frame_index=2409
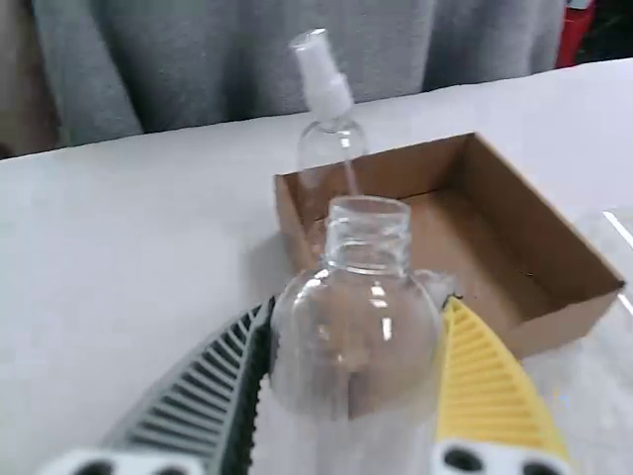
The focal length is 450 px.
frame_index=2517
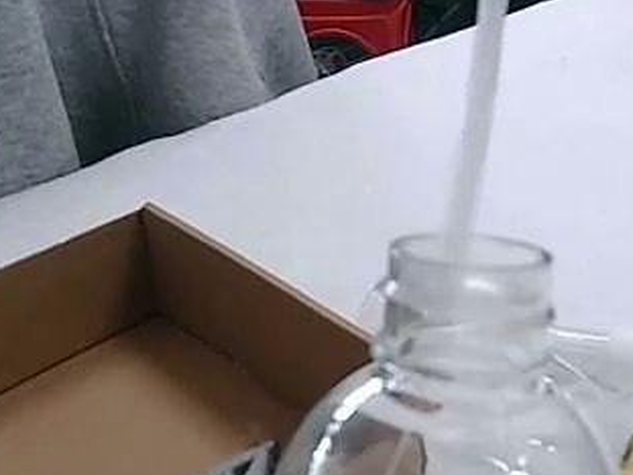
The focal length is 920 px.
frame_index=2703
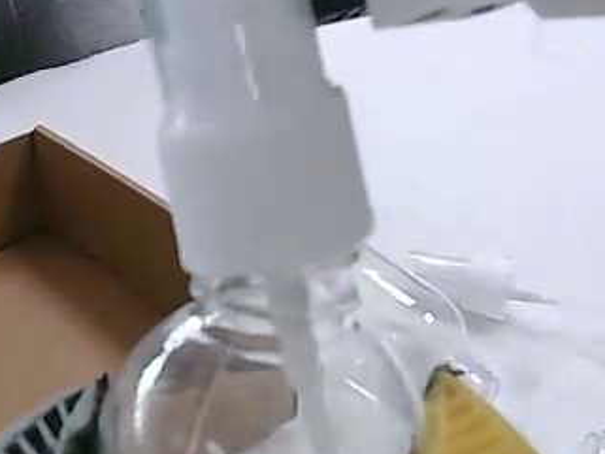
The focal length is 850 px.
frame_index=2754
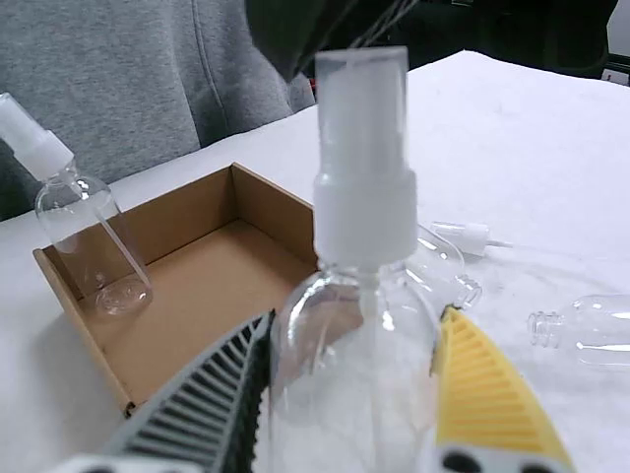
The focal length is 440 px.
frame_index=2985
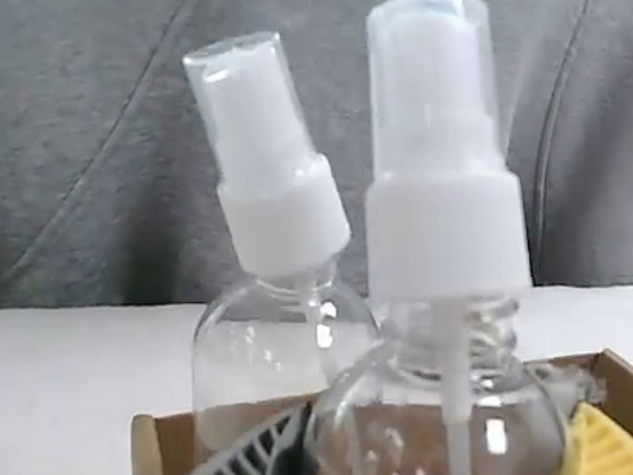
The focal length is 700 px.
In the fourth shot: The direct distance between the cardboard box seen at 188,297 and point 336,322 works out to 0.259 m.
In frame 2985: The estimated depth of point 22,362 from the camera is 0.359 m.
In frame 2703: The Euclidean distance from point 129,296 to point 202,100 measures 0.284 m.
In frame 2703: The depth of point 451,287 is 0.370 m.
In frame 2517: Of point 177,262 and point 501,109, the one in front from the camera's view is point 177,262.
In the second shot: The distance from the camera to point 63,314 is 0.395 m.
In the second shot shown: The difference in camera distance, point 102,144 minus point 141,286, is 0.204 m.
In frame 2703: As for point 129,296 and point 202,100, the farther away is point 129,296.
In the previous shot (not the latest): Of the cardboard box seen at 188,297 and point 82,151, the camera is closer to the cardboard box seen at 188,297.
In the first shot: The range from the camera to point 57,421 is 0.276 m.
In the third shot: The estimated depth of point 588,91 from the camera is 0.531 m.
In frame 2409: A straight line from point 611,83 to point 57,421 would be 0.634 m long.
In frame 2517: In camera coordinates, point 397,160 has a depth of 0.542 m.
